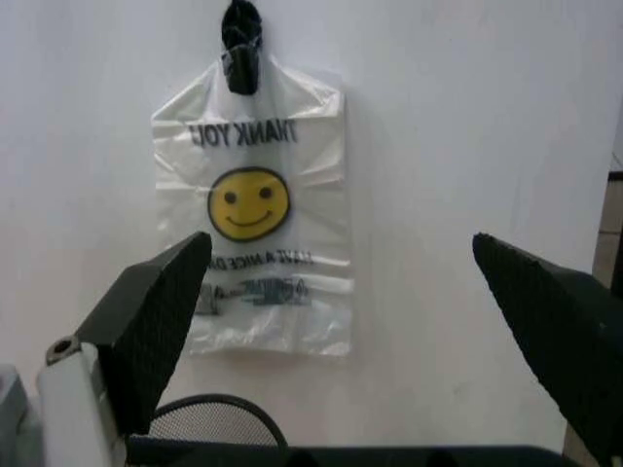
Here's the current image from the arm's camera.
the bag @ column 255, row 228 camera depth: 49cm
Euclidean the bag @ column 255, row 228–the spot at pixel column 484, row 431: 48cm
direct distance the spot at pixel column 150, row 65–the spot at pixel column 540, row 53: 56cm
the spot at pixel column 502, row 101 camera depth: 44cm
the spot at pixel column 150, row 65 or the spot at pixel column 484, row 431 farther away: the spot at pixel column 484, row 431
